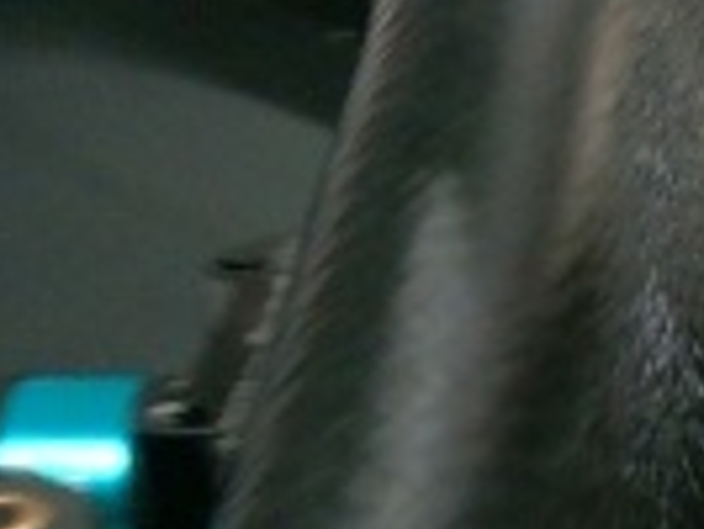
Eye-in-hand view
Prompt: I need to know which of pixel x=2, y=23 and pixel x=489, y=283 is farther from the camera.
A) pixel x=489, y=283 B) pixel x=2, y=23
Response: B

Prompt: How far does pixel x=579, y=23 lie from the point of view of this shot?
A) 10 cm B) 35 cm C) 19 cm D) 5 cm
Response: A

Prompt: depth from camera for pixel x=426, y=18
A) 19 cm B) 10 cm
Response: B

